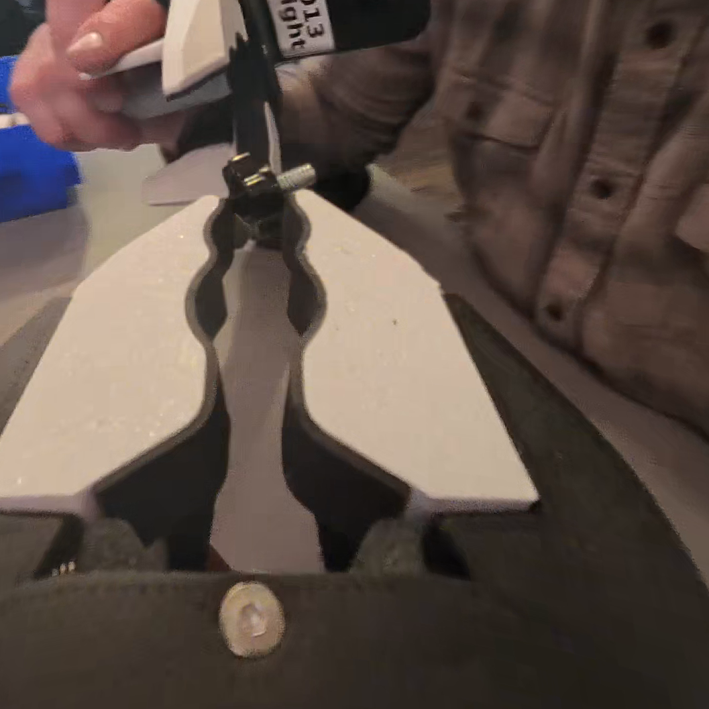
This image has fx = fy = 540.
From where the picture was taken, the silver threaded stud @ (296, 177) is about 0.128 m away.
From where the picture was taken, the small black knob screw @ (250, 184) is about 0.121 m away.
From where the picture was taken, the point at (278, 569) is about 0.308 m away.
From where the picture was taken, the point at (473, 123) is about 0.404 m away.
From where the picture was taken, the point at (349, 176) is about 0.555 m away.
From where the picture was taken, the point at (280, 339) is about 0.417 m away.
